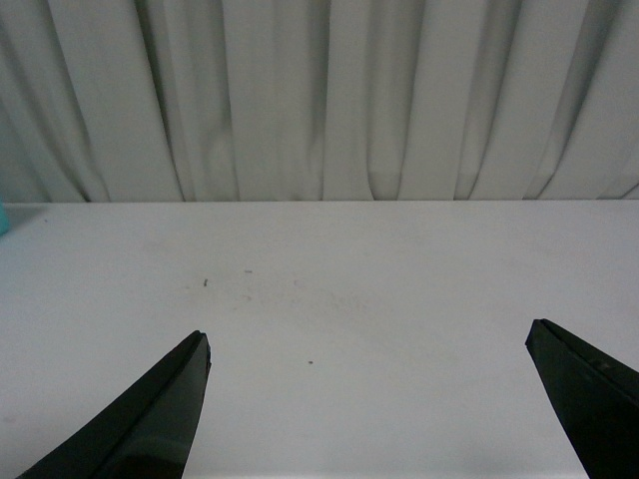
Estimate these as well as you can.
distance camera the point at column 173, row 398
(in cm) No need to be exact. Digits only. 8
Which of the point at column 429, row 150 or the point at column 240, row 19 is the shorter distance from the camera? point at column 240, row 19
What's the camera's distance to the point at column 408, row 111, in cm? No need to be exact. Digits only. 60
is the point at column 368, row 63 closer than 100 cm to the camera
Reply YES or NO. YES
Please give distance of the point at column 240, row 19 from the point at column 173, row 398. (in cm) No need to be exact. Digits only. 54
